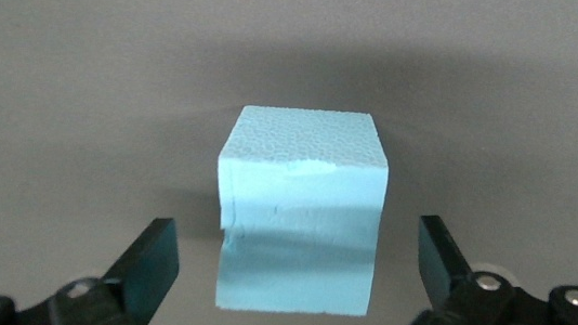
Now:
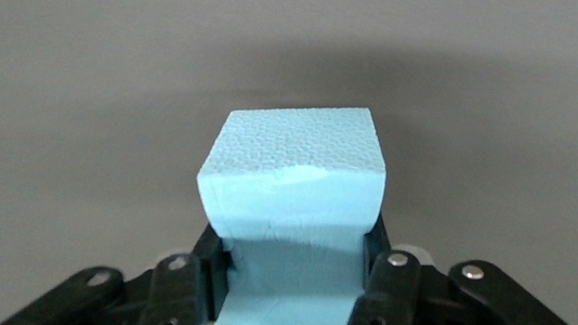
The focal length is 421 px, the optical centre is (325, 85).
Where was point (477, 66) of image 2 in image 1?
[534, 93]
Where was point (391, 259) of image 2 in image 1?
on the gripper
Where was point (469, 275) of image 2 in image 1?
on the gripper
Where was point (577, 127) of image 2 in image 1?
out of view
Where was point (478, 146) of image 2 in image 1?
[531, 188]
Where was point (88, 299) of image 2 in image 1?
on the gripper
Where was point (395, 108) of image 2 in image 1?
[433, 142]
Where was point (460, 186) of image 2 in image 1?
[507, 234]
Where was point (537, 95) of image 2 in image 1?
out of view
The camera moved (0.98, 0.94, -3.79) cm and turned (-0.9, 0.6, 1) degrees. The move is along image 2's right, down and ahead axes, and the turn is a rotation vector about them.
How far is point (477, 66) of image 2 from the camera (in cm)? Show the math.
Match in image 1: (534, 93)
Lens distortion: small
Corrected for the turn = (534, 93) rotated by (0.9, -0.6, -1) degrees = (529, 83)
Parallax in x = 529 − 477 = 52 px
Pixels from centre = 529 − 325 = 204 px
Depth = (focal length × move right − pixels from centre × move ahead) / parallax = (421 × 0.98 − 204 × (-3.79)) / 52 = (412.58 − (-773.16)) / 52 = 1185.74 / 52 = 22.8 cm
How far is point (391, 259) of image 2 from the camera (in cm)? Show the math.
Match in image 1: it moves with the camera, so can't triangulate
Depth ≈ 11.6 cm
